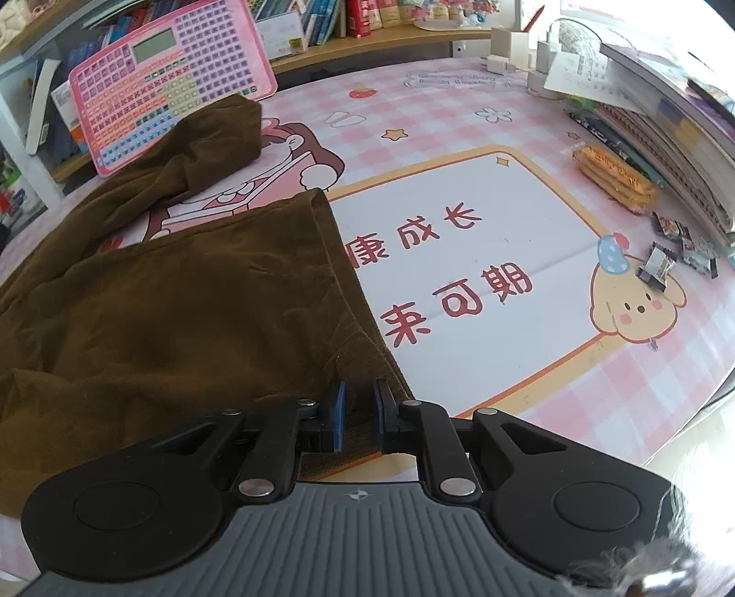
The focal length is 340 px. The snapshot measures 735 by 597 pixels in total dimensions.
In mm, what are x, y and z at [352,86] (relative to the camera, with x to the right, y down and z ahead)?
(-7, -312, 413)

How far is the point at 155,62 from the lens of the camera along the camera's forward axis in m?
0.351

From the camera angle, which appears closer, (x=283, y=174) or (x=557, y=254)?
(x=557, y=254)

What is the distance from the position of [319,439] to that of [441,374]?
10.0cm

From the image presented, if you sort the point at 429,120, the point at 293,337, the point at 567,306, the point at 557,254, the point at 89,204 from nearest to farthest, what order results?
the point at 293,337, the point at 567,306, the point at 557,254, the point at 89,204, the point at 429,120

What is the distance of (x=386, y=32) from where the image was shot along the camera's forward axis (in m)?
0.478

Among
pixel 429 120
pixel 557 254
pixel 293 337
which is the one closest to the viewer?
pixel 293 337

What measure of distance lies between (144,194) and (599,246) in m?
0.402

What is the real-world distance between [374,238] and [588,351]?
0.157 m

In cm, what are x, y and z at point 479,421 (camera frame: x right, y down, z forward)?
(3.3, 3.0, 8.4)

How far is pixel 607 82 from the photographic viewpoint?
0.796 ft

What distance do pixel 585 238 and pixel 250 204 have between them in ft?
0.896

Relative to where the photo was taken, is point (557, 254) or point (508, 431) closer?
point (508, 431)

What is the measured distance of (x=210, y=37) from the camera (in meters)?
0.362

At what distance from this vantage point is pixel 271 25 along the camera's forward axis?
0.399 meters

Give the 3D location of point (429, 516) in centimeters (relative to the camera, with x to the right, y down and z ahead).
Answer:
(1.2, 3.5, 4.9)

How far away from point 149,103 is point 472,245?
0.498 m

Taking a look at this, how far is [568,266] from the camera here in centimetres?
19.8

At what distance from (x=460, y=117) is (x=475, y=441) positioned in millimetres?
352

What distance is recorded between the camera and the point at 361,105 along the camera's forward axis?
0.365 meters

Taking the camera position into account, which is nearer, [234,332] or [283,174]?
[234,332]

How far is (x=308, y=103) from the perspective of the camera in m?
0.395

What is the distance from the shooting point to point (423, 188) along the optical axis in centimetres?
25.7
